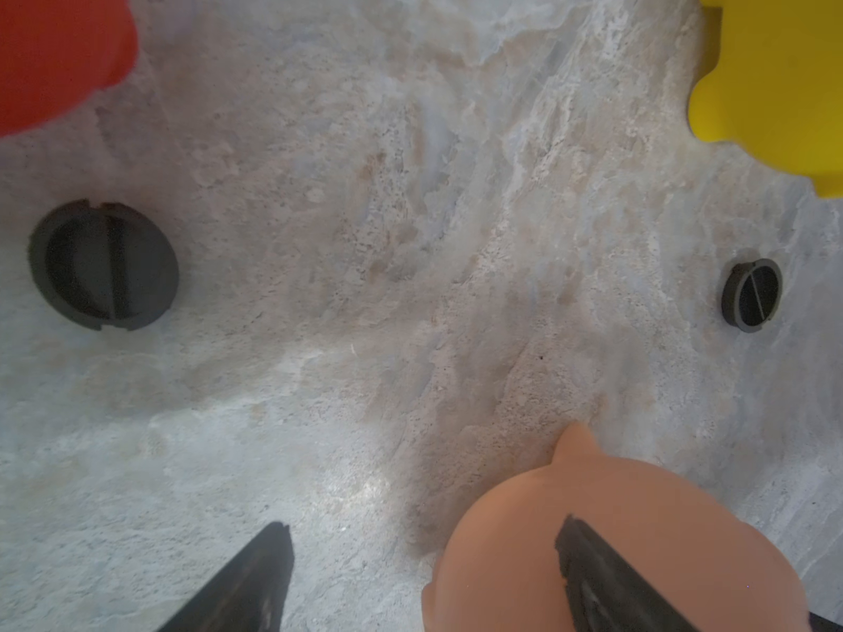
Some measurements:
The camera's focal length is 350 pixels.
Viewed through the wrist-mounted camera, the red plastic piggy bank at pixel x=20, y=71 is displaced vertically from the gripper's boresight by 98 millimeters up.
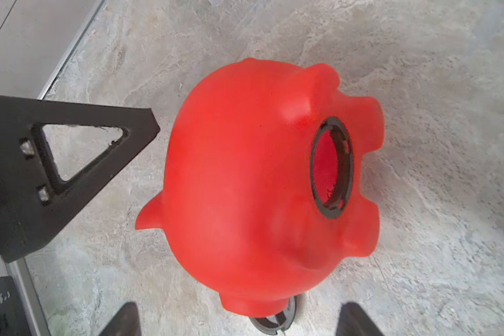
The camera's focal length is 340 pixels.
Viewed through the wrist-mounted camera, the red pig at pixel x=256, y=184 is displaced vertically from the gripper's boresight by 7 millimeters up.
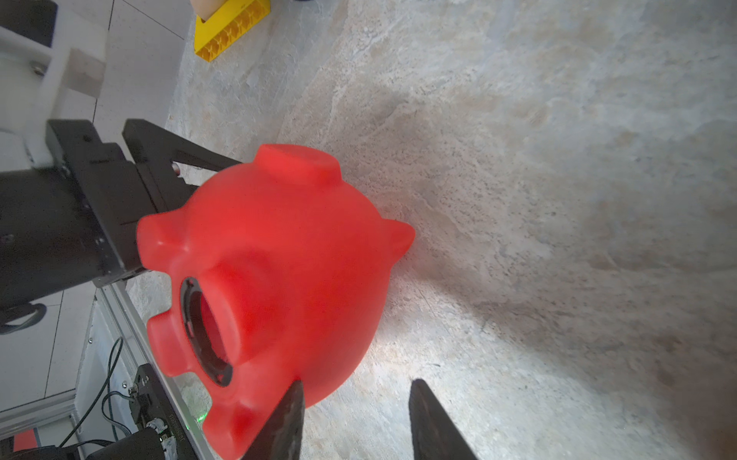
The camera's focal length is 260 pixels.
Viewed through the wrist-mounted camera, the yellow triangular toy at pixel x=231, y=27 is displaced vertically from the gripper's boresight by 150 millimeters up.
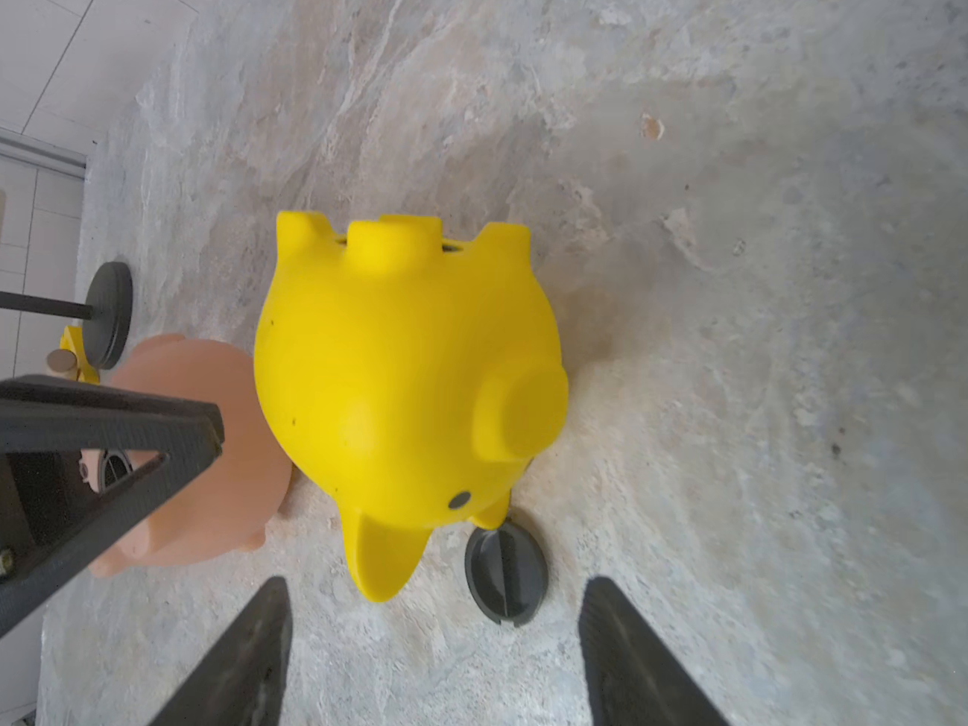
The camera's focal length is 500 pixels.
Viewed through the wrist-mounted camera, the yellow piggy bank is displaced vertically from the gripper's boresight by 12 millimeters up.
